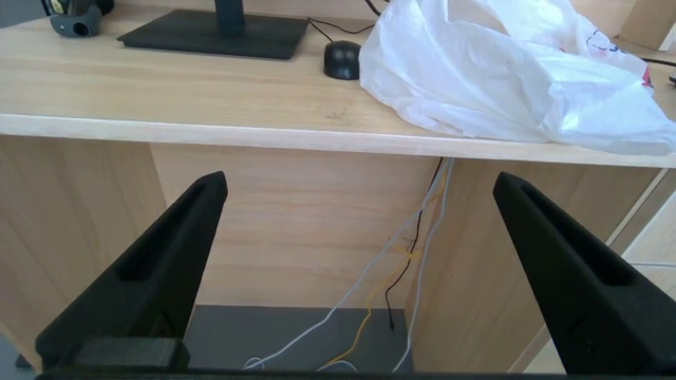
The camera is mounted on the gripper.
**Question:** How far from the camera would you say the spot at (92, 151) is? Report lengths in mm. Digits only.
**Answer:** 618

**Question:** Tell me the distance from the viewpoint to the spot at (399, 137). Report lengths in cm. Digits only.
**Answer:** 30.4

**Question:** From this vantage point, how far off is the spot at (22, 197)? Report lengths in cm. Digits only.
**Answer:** 48.2

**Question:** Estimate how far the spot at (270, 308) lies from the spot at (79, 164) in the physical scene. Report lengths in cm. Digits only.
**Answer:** 72.9

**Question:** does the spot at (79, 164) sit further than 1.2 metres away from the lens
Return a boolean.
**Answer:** false

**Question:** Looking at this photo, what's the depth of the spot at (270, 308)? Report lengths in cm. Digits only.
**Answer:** 113.0

